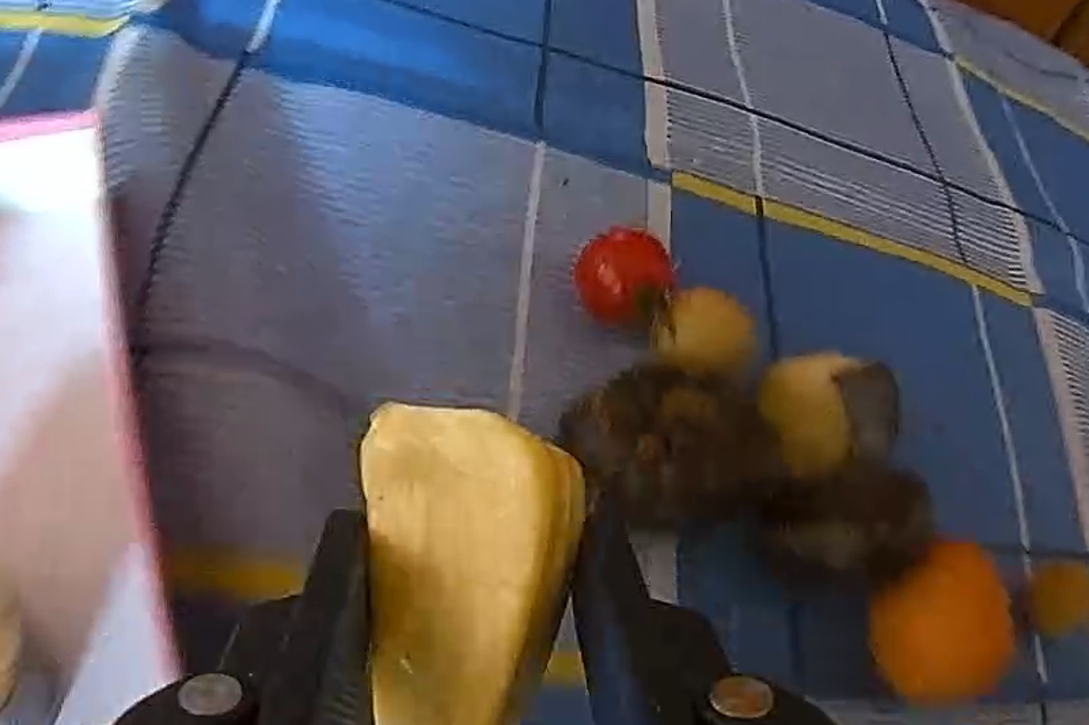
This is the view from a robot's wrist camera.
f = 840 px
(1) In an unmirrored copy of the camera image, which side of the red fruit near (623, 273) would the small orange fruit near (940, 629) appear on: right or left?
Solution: Right
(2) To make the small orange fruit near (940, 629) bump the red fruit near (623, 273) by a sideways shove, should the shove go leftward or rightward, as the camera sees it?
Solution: Leftward
